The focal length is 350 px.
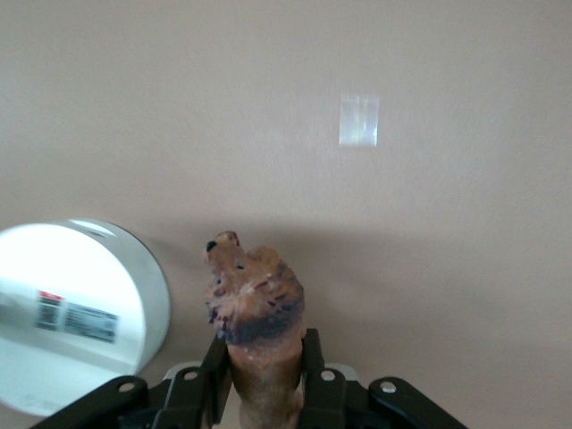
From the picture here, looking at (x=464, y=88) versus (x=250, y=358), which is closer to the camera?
(x=250, y=358)

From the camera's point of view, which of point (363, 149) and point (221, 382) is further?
point (363, 149)

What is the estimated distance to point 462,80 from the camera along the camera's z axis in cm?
21.1

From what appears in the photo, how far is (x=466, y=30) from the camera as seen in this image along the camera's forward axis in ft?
0.69

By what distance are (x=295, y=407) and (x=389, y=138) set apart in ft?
0.53

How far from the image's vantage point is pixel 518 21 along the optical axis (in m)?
0.21

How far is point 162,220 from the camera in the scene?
23.0 centimetres

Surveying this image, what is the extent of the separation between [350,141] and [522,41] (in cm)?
11.8

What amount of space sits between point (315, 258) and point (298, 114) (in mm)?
93

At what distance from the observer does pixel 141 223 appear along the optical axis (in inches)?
9.10

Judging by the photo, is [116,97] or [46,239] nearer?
[46,239]

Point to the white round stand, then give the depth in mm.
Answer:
(71, 313), 211 mm

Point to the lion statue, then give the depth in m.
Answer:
(256,308), 0.122 m

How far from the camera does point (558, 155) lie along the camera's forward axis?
21.2cm

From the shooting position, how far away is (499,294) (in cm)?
22.1

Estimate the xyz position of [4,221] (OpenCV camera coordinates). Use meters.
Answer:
(-0.196, 0.002, 0.237)

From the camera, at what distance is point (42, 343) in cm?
21.0

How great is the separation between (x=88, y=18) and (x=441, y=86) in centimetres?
22.9

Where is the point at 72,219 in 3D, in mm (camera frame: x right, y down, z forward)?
(-146, 1, 233)
